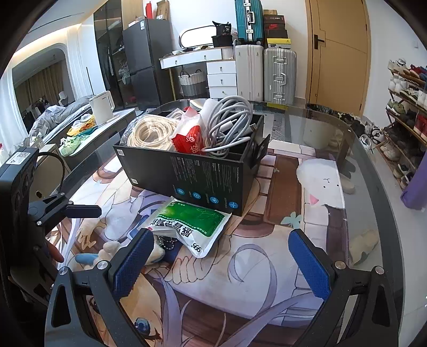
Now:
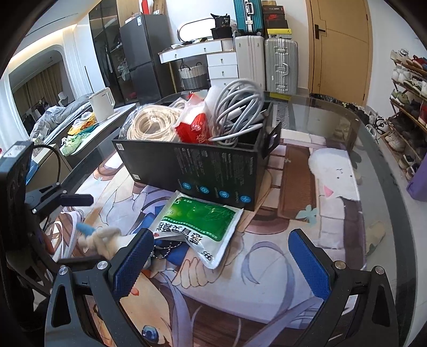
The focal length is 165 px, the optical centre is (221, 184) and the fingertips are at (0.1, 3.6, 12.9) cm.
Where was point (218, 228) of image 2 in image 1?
[208, 227]
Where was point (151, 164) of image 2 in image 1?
[149, 170]
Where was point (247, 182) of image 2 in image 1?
[235, 189]
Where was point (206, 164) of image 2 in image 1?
[198, 172]
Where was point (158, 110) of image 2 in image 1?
[157, 120]
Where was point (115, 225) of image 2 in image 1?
[114, 226]
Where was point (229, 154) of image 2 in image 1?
[219, 164]
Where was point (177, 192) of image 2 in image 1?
[172, 198]
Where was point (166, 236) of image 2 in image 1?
[159, 229]
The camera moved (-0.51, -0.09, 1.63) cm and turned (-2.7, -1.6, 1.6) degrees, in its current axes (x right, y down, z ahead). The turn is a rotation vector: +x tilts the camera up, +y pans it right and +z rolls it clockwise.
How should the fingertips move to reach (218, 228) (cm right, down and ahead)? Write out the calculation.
Match in image 1: (208, 227)
Lens distortion: small
With the camera's turn undone = (208, 227) rotated by (2.7, 1.6, -1.6) degrees = (214, 219)
Disparity in y = 219 - 228 = -9 px, too small to triangulate
Depth by eye ≈ 14.2 cm
Right of the camera = (x - centre x) · depth / focal length = (218 - 221) · 14.2 / 165 = -0.3 cm
Down from the camera = (y - centre y) · depth / focal length = (228 - 184) · 14.2 / 165 = 3.8 cm
From the fingertips = (right, down, depth) - fingertips = (-0.3, 3.8, 14.2) - (0.1, 3.6, 12.9) = (-0.4, 0.2, 1.3) cm
Is that point where the fingertips would close? maybe
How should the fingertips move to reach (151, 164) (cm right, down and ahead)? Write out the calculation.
Match in image 1: (149, 170)
Lens distortion: small
With the camera's turn undone = (149, 170) rotated by (2.7, 1.6, -1.6) degrees = (154, 164)
Disparity in x = 154 - 151 = 3 px, too small to triangulate
Depth by eye ≈ 17.0 cm
Right of the camera ≈ -7.8 cm
Down from the camera ≈ -2.2 cm
From the fingertips = (right, down, depth) - fingertips = (-7.8, -2.2, 17.0) - (0.1, 3.6, 12.9) = (-7.9, -5.8, 4.1) cm
Is that point where the fingertips would close? no
